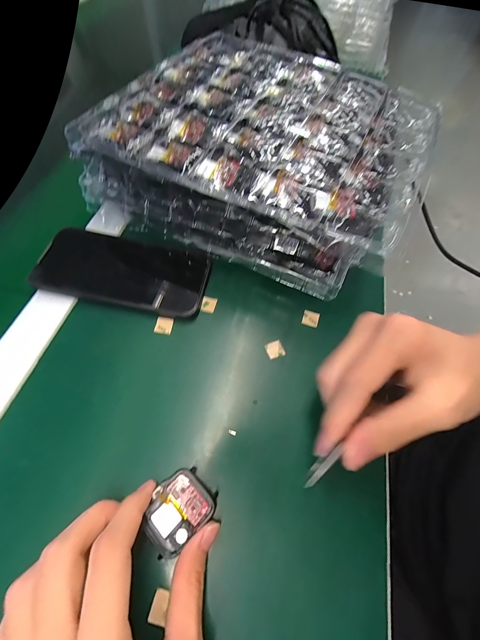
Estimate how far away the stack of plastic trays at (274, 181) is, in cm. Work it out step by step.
Endpoints: (74, 119), (391, 248)
True size ≈ 38.4 cm
Apparent size = sqrt((391 - 74)^2 + (248 - 119)^2) = 342 px
Focal length ≈ 280 px
Depth = focal length * true size / apparent size = 280 * 38.4 / 342 = 31.4 cm
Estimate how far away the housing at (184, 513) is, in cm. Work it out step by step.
Endpoints: (147, 535), (209, 488)
True size ≈ 5.3 cm
Apparent size = sqrt((209 - 147)^2 + (535 - 488)^2) = 78 px
Depth = focal length * true size / apparent size = 280 * 5.3 / 78 = 19.0 cm
